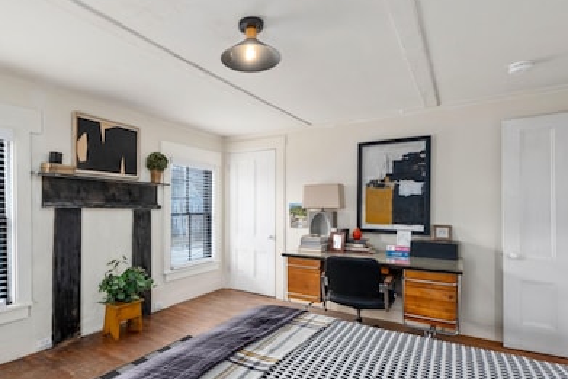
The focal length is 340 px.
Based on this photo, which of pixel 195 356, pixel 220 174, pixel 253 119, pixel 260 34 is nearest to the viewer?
pixel 195 356

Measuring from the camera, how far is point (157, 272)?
389cm

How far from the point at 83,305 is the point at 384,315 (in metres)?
3.31

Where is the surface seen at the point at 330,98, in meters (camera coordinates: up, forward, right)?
(0.90, 3.53, 0.41)

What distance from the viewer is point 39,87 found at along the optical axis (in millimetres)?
2711

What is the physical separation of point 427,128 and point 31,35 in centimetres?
378

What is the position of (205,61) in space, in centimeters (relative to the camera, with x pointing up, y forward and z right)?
(96, 252, -63)

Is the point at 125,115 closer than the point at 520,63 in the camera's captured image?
No

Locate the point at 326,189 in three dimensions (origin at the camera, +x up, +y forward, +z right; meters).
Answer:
(-0.02, 4.32, 0.46)

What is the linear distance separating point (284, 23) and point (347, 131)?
8.08ft

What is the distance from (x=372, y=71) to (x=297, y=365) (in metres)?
2.33

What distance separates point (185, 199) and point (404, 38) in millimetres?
3215

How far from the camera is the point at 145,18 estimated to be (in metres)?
1.91

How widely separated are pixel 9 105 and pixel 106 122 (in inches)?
35.5

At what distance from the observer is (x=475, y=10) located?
2.13 metres

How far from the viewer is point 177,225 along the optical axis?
433 centimetres

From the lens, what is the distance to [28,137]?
2.60 m

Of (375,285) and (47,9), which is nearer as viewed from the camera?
(47,9)

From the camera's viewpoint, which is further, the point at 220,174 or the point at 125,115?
the point at 220,174

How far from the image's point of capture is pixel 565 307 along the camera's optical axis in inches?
132

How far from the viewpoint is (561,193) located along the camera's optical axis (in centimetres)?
344

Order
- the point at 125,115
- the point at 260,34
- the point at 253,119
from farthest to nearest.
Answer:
1. the point at 253,119
2. the point at 125,115
3. the point at 260,34

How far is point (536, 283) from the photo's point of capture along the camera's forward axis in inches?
136
